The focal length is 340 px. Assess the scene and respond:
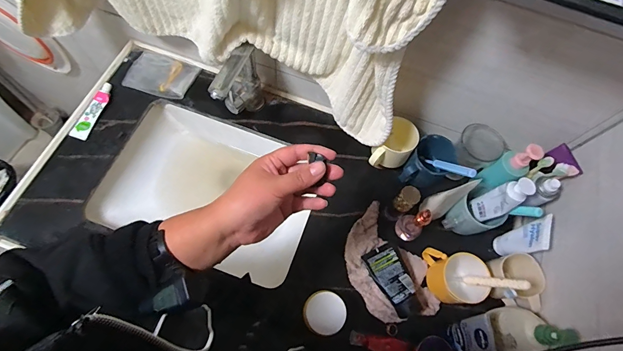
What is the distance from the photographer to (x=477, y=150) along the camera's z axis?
2.331ft

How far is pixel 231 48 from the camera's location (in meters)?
0.61

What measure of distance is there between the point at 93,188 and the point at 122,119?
0.16 metres

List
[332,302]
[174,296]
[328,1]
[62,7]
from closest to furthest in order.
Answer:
[174,296] → [328,1] → [332,302] → [62,7]

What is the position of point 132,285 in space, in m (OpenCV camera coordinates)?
(-0.181, 0.112, 0.349)

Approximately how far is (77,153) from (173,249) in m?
0.52

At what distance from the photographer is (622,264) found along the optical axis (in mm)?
473

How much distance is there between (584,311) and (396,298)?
0.908 feet

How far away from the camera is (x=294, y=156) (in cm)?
39.0

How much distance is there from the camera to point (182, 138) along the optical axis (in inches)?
33.50

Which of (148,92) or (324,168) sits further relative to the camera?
(148,92)

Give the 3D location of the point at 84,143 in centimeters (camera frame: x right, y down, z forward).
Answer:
(-48.2, -6.9, 72.6)

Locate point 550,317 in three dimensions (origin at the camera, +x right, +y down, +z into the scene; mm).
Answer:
(393, 233, 550)

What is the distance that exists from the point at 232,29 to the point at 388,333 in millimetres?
615

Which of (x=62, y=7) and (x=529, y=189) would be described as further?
(x=62, y=7)

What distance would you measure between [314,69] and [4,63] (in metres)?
1.28

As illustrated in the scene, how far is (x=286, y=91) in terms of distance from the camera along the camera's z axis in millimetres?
782

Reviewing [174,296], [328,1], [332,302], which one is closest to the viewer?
[174,296]

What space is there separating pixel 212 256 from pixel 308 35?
0.40 m

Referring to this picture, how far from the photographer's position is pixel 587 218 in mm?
557

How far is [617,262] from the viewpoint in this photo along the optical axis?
18.94 inches

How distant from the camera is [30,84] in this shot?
1.37 metres

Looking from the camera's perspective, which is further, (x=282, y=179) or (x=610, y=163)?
(x=610, y=163)
